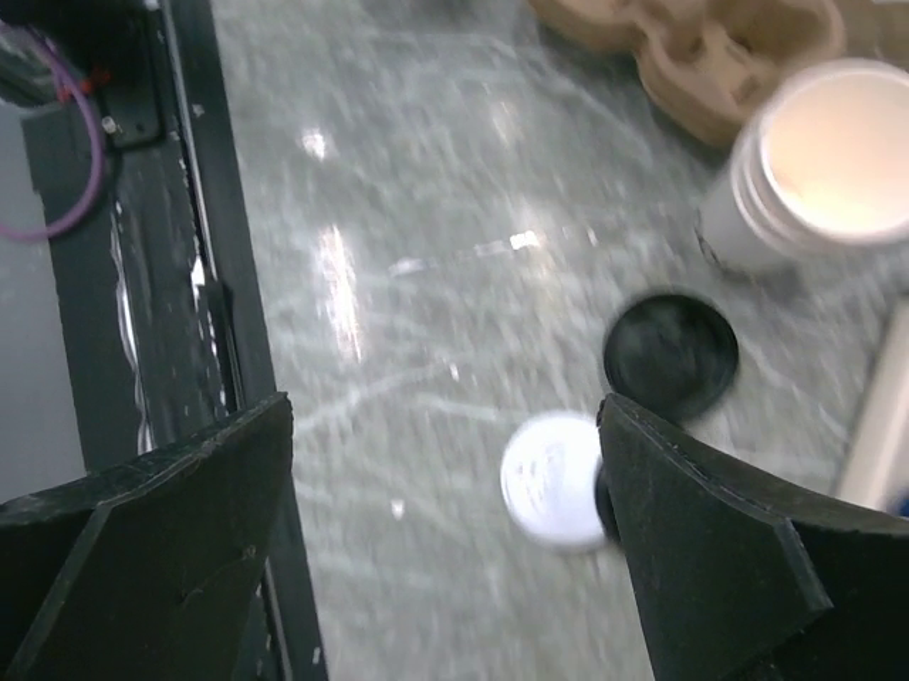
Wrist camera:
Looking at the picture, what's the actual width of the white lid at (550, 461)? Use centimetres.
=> 6.2 cm.
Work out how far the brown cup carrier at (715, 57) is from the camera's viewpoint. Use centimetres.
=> 39.5 cm.
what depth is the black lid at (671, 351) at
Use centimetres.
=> 39.5 cm.
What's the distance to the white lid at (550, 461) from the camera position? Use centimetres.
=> 37.7 cm.
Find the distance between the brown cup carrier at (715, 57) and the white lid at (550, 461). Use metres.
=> 0.309 m.
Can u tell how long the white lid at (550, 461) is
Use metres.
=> 0.089 m.
